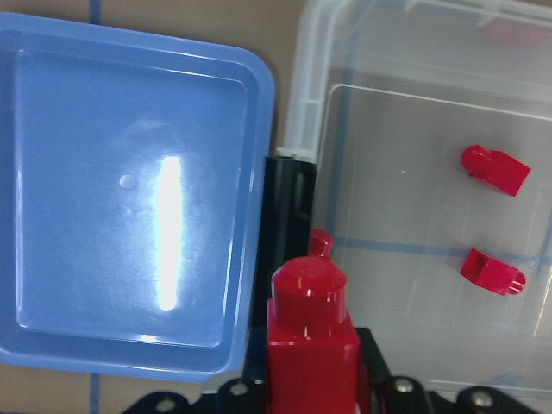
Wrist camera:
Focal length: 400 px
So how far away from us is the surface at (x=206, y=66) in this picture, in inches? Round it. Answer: 14
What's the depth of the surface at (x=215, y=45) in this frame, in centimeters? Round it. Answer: 35
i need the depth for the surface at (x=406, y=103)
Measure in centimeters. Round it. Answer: 39
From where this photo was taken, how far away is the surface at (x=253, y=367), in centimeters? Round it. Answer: 13
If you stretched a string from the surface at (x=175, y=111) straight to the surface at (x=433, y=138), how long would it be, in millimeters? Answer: 256
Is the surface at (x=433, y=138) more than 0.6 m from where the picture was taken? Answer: Nope
